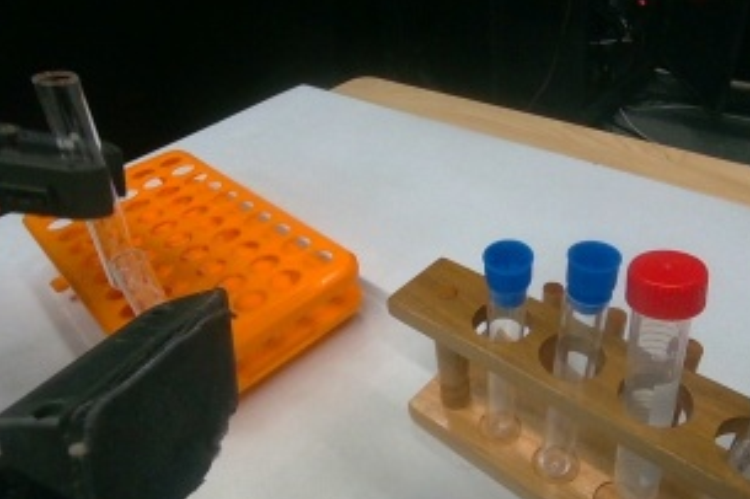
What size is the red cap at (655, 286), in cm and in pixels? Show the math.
Physical size ≈ 2.0 cm
Endpoints: (628, 286), (706, 286)
Size in the image = 706 - 628 = 78 px
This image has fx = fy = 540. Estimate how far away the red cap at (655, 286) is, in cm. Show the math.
Distance from the camera = focal length × physical size / size in the image = 540 × 2.0 / 78 = 13.8 cm
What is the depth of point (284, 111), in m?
0.60
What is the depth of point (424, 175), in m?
0.46
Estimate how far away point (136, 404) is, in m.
0.06
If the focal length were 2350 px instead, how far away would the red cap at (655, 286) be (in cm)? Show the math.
Distance from the camera = focal length × physical size / size in the image = 2350 × 2.0 / 78 = 60.3 cm
